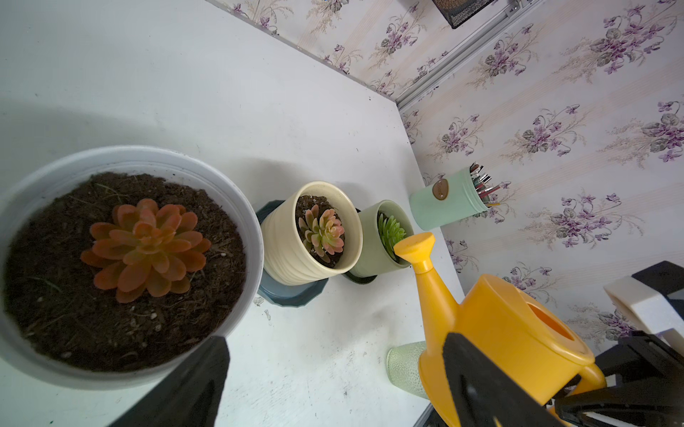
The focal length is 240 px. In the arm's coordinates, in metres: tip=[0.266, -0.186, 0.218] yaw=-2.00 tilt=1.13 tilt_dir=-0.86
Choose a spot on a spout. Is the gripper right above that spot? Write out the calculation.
Spout: at (414, 248)
Going straight down, the gripper lands at: (195, 348)
Offset right in the picture ≈ 0.133 m
Offset up in the picture ≈ 0.080 m
Picture right, in the arm's axes = (cos(yaw), sin(yaw)) = (cos(-2.00), sin(-2.00)) = (-0.416, -0.909)
Picture up, in the arm's axes = (-sin(yaw), cos(yaw)) = (0.909, -0.416)
Move = offset right · picture right + offset up · picture up = 0.133 · (-0.416, -0.909) + 0.080 · (0.909, -0.416) = (0.017, -0.154) m
New position = tip + move = (0.266, -0.186) + (0.017, -0.154) = (0.283, -0.340) m
Length of the move = √(0.017² + (-0.154)²) = 0.155 m
Lined up (within 0.02 m)? 0.155 ≥ 0.02, so no
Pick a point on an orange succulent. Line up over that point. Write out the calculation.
Orange succulent: at (148, 248)
Going straight down, the gripper lands at: (195, 348)
Offset right in the picture ≈ -0.067 m
Offset up in the picture ≈ 0.050 m
Picture right, in the arm's axes = (cos(yaw), sin(yaw)) = (cos(-2.00), sin(-2.00)) = (-0.416, -0.909)
Picture up, in the arm's axes = (-sin(yaw), cos(yaw)) = (0.909, -0.416)
Move = offset right · picture right + offset up · picture up = -0.067 · (-0.416, -0.909) + 0.050 · (0.909, -0.416) = (0.073, 0.040) m
New position = tip + move = (0.266, -0.186) + (0.073, 0.040) = (0.339, -0.146) m
Length of the move = √(0.073² + 0.040²) = 0.083 m
Already lined up (within 0.02 m)? 0.083 ≥ 0.02, so no
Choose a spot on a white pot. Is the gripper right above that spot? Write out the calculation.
White pot: at (60, 177)
Going straight down, the gripper lands at: (195, 348)
Offset right in the picture ≈ -0.115 m
Offset up in the picture ≈ 0.079 m
Picture right, in the arm's axes = (cos(yaw), sin(yaw)) = (cos(-2.00), sin(-2.00)) = (-0.416, -0.909)
Picture up, in the arm's axes = (-sin(yaw), cos(yaw)) = (0.909, -0.416)
Move = offset right · picture right + offset up · picture up = -0.115 · (-0.416, -0.909) + 0.079 · (0.909, -0.416) = (0.120, 0.072) m
New position = tip + move = (0.266, -0.186) + (0.120, 0.072) = (0.386, -0.114) m
Length of the move = √(0.120² + 0.072²) = 0.140 m
Lined up (within 0.02 m)? 0.140 ≥ 0.02, so no
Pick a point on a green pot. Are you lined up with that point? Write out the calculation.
Green pot: at (376, 263)
Going straight down, the gripper lands at: (195, 348)
Offset right in the picture ≈ 0.196 m
Offset up in the picture ≈ 0.103 m
Picture right, in the arm's axes = (cos(yaw), sin(yaw)) = (cos(-2.00), sin(-2.00)) = (-0.416, -0.909)
Picture up, in the arm's axes = (-sin(yaw), cos(yaw)) = (0.909, -0.416)
Move = offset right · picture right + offset up · picture up = 0.196 · (-0.416, -0.909) + 0.103 · (0.909, -0.416) = (0.012, -0.221) m
New position = tip + move = (0.266, -0.186) + (0.012, -0.221) = (0.278, -0.407) m
Length of the move = √(0.012² + (-0.221)²) = 0.221 m
Lined up (within 0.02 m)? 0.221 ≥ 0.02, so no
